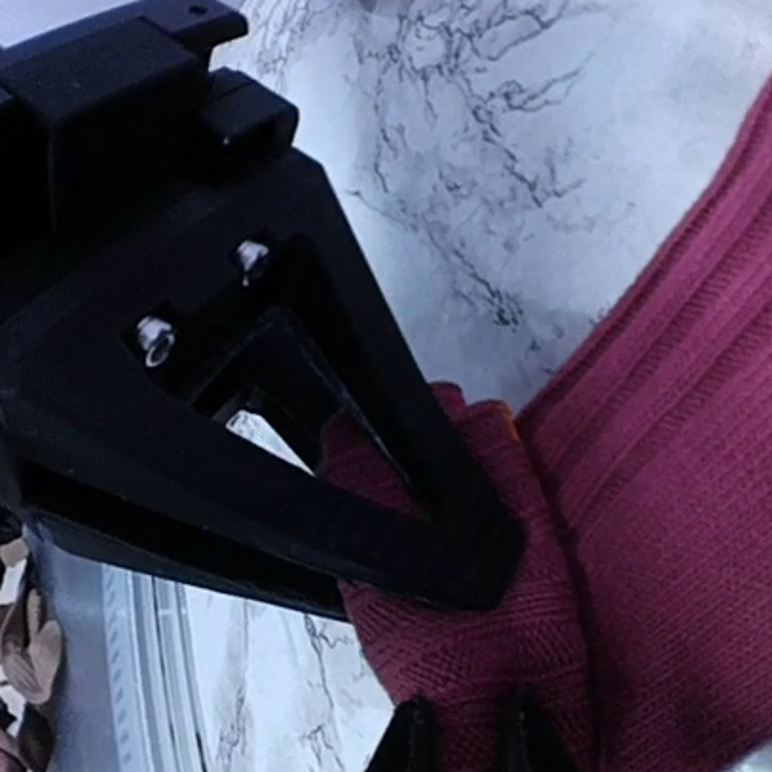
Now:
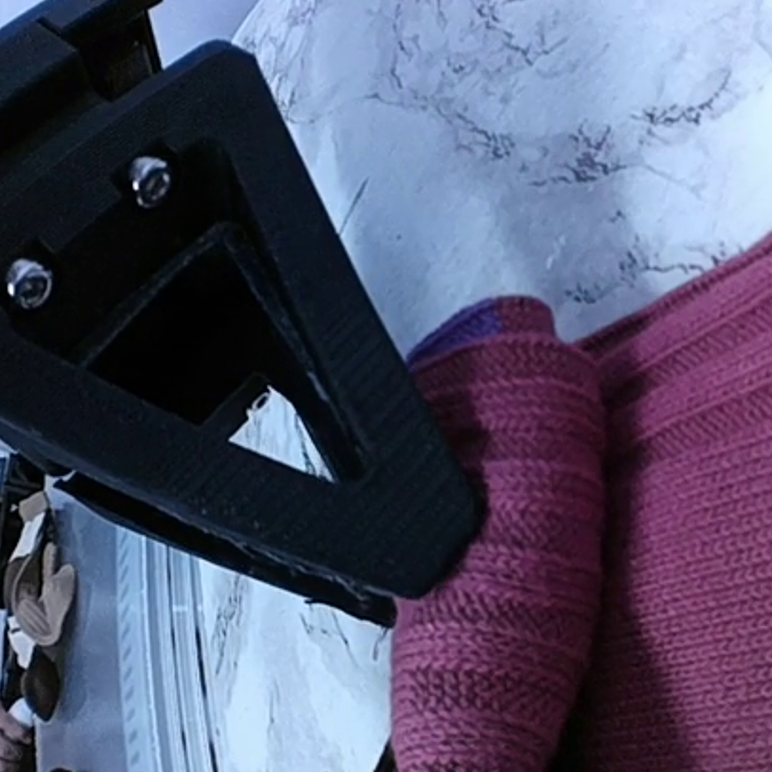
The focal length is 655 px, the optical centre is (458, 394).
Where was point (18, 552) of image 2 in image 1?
[0, 600]
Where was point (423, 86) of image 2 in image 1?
[413, 198]
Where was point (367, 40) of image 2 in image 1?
[345, 117]
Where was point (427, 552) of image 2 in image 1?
moved
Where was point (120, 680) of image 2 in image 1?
[119, 761]
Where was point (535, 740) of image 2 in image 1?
on the gripper
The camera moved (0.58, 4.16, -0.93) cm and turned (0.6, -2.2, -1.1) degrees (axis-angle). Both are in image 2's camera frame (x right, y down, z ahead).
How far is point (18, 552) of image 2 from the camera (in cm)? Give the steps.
In image 1: (0, 600)
Lens distortion: too large to triangulate
Depth by eye ~ 54.5 cm
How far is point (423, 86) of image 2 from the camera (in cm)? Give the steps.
In image 1: (413, 198)
Lens distortion: too large to triangulate
Depth by eye ~ 18.4 cm
